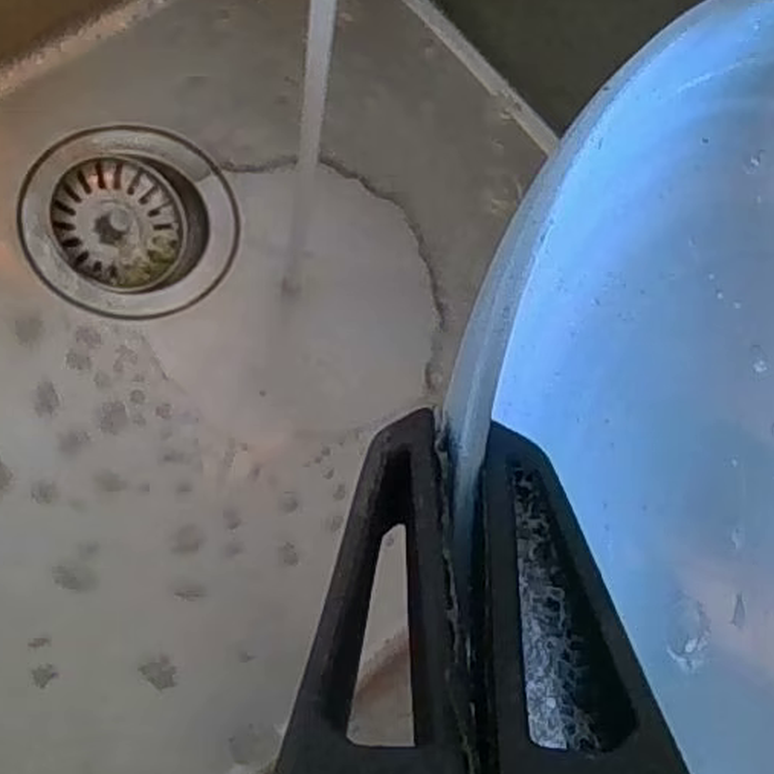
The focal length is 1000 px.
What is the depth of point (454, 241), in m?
0.613
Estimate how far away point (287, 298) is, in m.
0.584
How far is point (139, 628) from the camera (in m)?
0.509
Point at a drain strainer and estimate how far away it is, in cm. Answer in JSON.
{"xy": [124, 199], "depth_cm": 58.4}
